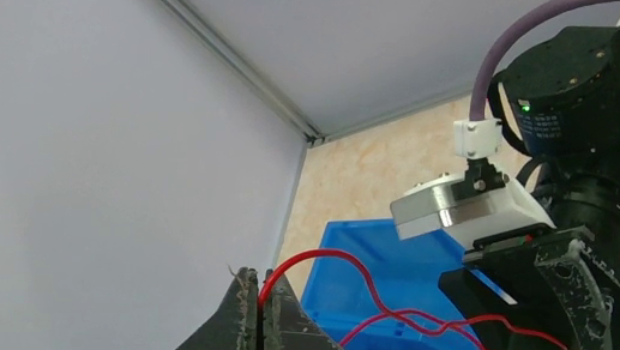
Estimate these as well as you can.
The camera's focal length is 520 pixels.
Operator: the point at [507, 236] or the point at [345, 7] nearer to camera
Robot: The point at [507, 236].
Operator: Is it the point at [451, 64] or the point at [36, 230] that's farther from the camera?
Robot: The point at [451, 64].
Operator: I need to know which of the point at [441, 199] and the point at [546, 325] is farther from the camera.
Robot: The point at [546, 325].
Operator: 40 centimetres: is the point at [0, 206] farther than that from the camera? Write 1 for yes and 0 for no.
Robot: 1
Operator: how far the point at [345, 7] from the point at [36, 230]
Say it as you would aloud.
Robot: Sixty-one centimetres.
